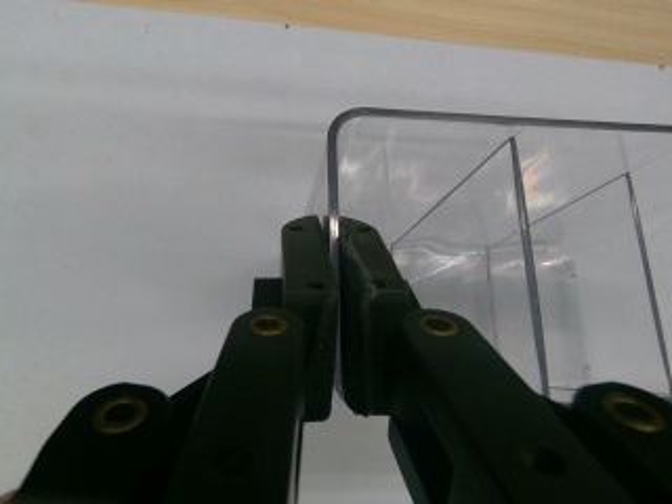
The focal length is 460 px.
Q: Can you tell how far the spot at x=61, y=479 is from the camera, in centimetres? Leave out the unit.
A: 4.8
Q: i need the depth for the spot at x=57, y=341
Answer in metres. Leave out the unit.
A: 0.167
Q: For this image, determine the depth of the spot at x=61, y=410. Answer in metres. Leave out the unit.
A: 0.162
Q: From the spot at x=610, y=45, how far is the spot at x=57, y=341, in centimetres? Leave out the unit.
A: 32.7
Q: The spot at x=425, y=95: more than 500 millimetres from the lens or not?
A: Nope.
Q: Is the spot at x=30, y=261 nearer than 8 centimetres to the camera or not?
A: Nope.
